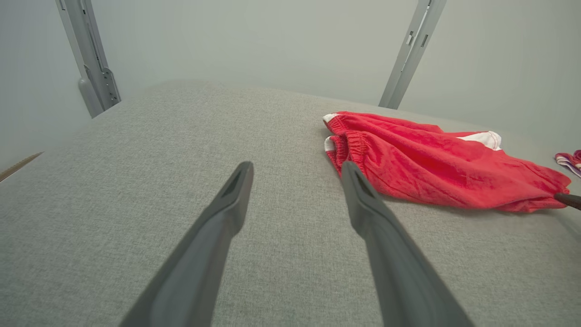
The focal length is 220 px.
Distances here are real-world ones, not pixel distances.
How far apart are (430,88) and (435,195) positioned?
0.66 meters

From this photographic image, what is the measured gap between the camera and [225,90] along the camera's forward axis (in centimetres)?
42.7

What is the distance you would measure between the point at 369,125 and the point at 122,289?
11.21 inches

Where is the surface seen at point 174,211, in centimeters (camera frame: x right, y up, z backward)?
(-10.6, -5.1, -20.0)

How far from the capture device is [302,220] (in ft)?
0.69

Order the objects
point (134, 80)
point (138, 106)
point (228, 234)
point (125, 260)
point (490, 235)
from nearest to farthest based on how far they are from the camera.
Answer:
point (228, 234) < point (125, 260) < point (490, 235) < point (138, 106) < point (134, 80)

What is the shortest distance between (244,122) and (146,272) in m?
0.22

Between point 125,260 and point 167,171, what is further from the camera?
point 167,171

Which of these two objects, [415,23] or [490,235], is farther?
[415,23]

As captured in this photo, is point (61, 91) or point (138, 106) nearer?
point (138, 106)

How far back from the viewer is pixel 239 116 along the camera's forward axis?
0.34 m

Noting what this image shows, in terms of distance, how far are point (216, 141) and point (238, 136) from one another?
0.098 feet

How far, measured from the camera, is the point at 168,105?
354 mm

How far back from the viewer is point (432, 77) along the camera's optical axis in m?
0.72

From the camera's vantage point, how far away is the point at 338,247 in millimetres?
196

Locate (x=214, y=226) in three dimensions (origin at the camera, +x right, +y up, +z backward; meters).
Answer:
(-0.024, -0.023, -0.070)

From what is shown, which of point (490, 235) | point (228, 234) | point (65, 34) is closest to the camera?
point (228, 234)

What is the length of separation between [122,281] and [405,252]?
192 millimetres

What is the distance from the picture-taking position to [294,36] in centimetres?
67.2

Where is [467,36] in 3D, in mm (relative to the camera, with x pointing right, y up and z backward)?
(532, 359, -640)

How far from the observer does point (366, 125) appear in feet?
0.91

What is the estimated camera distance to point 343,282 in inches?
6.93

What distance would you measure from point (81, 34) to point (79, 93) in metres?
0.17
